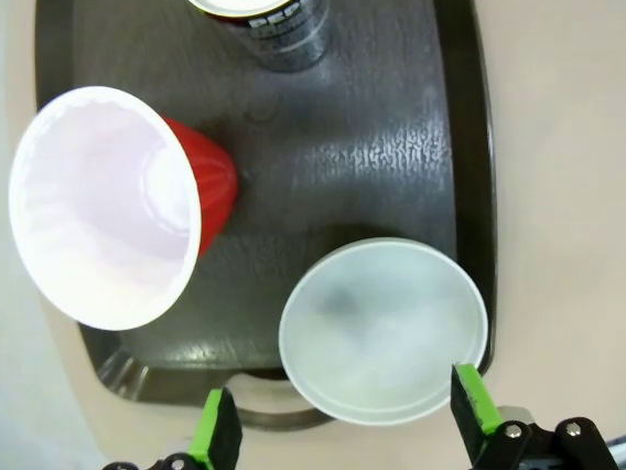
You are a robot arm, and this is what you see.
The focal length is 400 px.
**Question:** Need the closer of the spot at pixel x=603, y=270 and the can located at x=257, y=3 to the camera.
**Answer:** The can located at x=257, y=3.

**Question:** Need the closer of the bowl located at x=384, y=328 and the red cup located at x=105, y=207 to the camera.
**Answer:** The red cup.

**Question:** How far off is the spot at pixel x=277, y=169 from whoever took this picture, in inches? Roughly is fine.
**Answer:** ~9 in.

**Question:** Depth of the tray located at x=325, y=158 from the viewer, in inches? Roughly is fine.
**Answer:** ~9 in.

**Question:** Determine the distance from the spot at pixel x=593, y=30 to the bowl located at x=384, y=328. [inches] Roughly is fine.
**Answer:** ~10 in.

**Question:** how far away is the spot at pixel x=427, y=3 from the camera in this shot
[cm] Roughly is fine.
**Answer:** ~21 cm.

